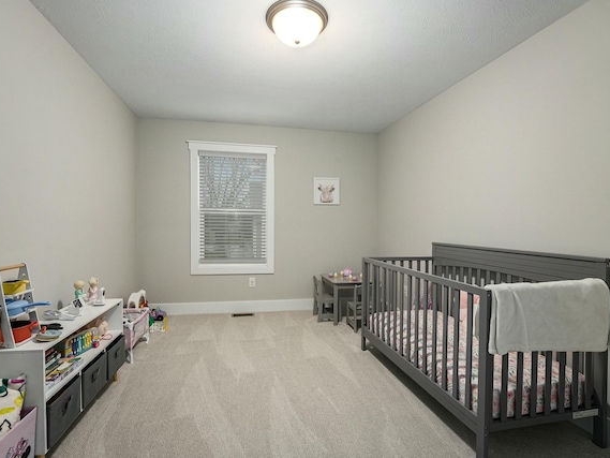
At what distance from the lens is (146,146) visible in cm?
352

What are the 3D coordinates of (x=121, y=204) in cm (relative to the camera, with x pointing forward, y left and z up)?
(304, 186, 25)

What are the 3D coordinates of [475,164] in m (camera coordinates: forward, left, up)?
(2.54, -1.37, 0.52)

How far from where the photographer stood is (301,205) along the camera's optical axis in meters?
3.98

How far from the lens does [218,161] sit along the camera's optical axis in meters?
3.76

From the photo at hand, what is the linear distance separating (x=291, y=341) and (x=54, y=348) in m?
1.82

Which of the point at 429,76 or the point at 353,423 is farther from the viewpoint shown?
the point at 429,76

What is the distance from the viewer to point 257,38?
2018mm

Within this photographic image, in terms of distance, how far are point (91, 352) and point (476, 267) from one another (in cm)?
272

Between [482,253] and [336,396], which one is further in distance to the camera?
[482,253]

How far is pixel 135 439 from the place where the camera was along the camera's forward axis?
1547 millimetres

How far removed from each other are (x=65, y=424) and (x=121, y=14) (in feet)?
7.43

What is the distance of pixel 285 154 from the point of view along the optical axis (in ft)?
12.8

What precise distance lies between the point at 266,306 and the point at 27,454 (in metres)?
2.70

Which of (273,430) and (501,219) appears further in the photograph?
(501,219)

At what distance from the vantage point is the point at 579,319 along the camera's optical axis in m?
1.51

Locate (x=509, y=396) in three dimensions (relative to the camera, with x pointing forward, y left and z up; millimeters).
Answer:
(1505, -972, -796)

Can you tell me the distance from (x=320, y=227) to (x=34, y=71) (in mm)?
3061

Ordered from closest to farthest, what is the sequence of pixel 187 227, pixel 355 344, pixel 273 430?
pixel 273 430 < pixel 355 344 < pixel 187 227

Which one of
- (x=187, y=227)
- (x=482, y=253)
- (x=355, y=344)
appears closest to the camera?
(x=482, y=253)

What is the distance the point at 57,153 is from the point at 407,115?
10.7 ft

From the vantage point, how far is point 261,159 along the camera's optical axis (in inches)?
152

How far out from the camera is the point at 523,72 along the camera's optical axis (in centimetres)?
212
